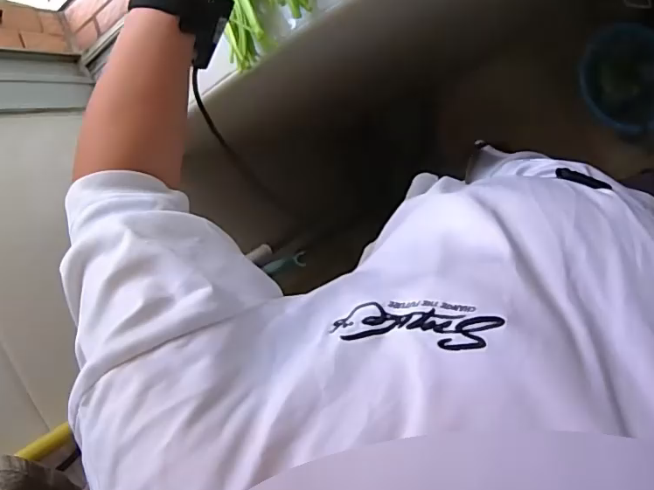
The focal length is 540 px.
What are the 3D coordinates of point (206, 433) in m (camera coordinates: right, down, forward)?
(-0.053, 0.082, 0.218)

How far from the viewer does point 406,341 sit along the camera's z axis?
0.266 metres

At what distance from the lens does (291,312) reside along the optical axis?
334 mm

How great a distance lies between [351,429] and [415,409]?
0.030m

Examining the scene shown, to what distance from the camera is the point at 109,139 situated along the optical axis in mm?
349

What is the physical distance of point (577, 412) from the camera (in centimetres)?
22.1

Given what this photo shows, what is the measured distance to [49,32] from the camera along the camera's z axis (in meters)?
0.596

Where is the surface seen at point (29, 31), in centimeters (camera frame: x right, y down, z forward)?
(-37.7, -25.5, 55.3)

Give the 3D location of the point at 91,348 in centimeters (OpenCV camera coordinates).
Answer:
(-12.5, 5.5, 26.0)

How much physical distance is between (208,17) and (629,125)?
0.938 meters

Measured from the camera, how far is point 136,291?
0.278m

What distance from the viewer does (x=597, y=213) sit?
1.157 feet

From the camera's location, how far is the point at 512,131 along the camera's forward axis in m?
1.287

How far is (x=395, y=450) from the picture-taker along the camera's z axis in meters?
0.215
